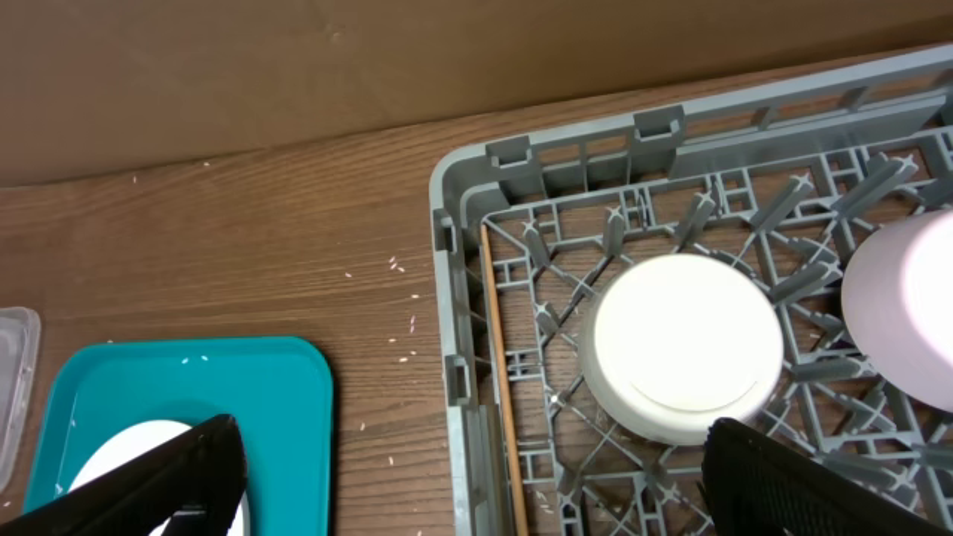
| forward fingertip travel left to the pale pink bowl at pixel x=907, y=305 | 14.6 centimeters |
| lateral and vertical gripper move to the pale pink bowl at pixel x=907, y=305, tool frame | right by 22.4 centimeters; down by 5.0 centimeters |
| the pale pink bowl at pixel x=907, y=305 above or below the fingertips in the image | above |
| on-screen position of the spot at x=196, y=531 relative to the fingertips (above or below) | below |
